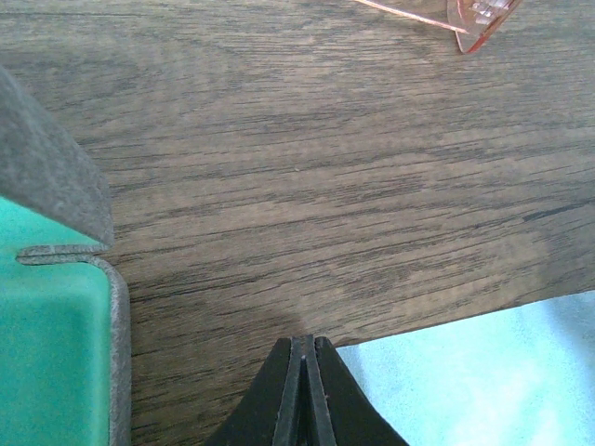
Between the surface at <358, 59> and the surface at <107, 62>, the one that comes first in depth is the surface at <107, 62>.
Looking through the camera, the surface at <444, 17> is about 15 cm away.
The photo places the surface at <454, 212> at a depth of 12 cm.
The direct distance between the surface at <51, 412> and the surface at <454, 212> works out to 13 cm.
In this image, the depth of the surface at <165, 98> is roughly 12 cm.
The camera sees the surface at <483, 204> at a depth of 13 cm.
The surface at <51, 412> appears at a camera distance of 8 cm.
